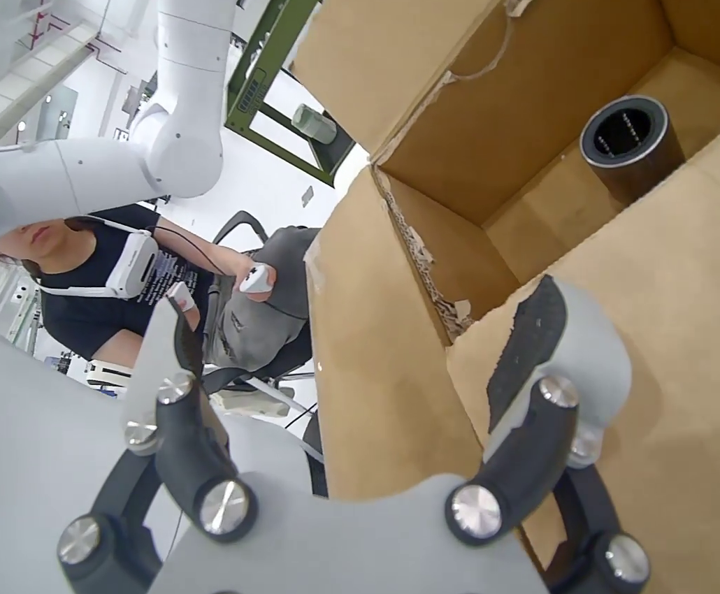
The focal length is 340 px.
- Estimate the distance from the camera to the cylinder located at (630, 140). (in centimetres) Roughly is fine. Number only.
= 21
- distance from the cylinder located at (630, 140) to point (282, 378)? (in centimetres) Roughly is fine. Number only.
= 103
- What's the range from the camera to point (282, 378)? (in centimetres) Roughly is fine. Number only.
= 107
- Tell me whether point (268, 460) is closer to the camera than point (666, 362). Write 1 for yes and 0 for no.
= 0
- Give me the range from the camera to point (310, 342). (in centimetres) Roughly is fine. Number only.
= 89
- Quick one: depth of point (69, 458)? (in centimetres) Roughly is fine. Number only.
= 27
- What is the depth value of point (491, 165)? (in centimetres) Roughly is fine. Number only.
= 30
- Point (494, 158): less than 12 centimeters from camera? Write 1 for yes and 0 for no.
= 0
